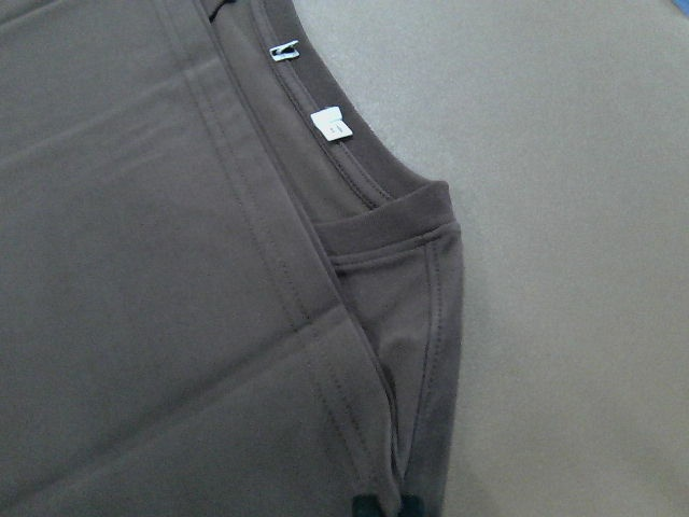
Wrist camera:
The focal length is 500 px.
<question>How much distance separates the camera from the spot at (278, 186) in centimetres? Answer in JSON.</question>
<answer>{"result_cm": 21.5}</answer>
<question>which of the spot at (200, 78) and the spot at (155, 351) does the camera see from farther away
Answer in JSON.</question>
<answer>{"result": "spot at (200, 78)"}</answer>
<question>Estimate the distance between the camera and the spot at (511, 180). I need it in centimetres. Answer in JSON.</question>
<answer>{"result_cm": 20.5}</answer>
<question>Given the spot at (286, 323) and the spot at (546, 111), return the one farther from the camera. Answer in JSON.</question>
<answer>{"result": "spot at (546, 111)"}</answer>
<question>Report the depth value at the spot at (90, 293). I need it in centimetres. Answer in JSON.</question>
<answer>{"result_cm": 20.5}</answer>
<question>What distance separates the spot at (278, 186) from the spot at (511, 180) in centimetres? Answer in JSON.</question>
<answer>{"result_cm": 9.8}</answer>
